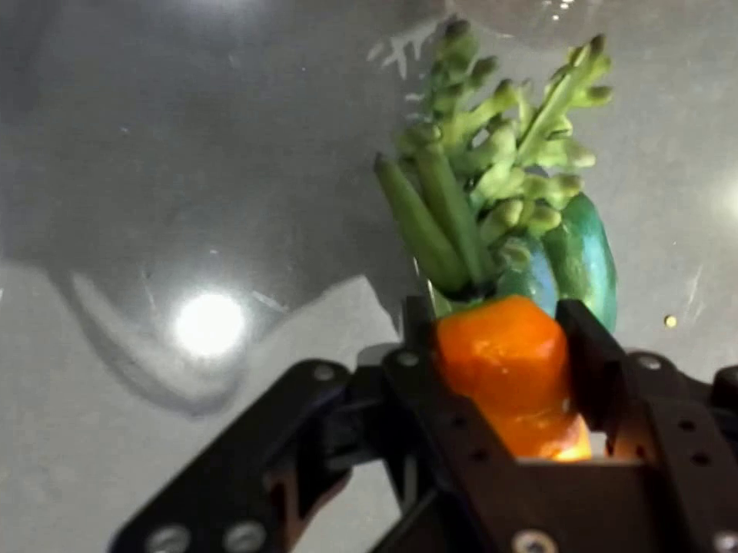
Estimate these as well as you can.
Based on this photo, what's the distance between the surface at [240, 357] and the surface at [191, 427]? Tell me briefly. About 46 mm, straight-line.
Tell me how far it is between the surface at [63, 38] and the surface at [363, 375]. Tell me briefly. That's roughly 237 mm.
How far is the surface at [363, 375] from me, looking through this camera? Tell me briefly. Approximately 127 mm.
